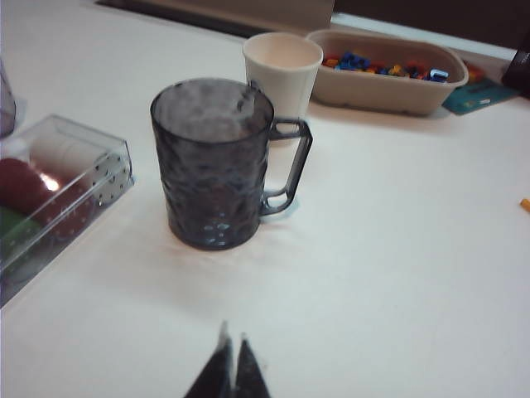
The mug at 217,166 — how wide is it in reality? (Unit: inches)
4.0 inches
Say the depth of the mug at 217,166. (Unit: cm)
22.2 centimeters
